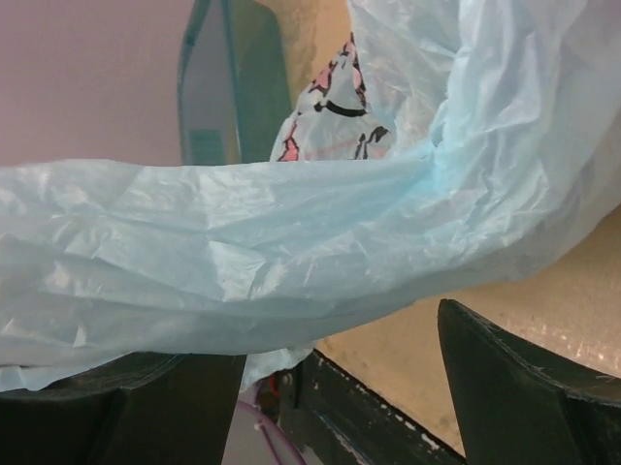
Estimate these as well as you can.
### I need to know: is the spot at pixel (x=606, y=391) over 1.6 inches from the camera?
Yep

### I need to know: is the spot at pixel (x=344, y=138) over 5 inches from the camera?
Yep

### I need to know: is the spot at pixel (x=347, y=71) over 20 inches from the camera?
Nope

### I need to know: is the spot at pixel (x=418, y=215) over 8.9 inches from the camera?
Nope

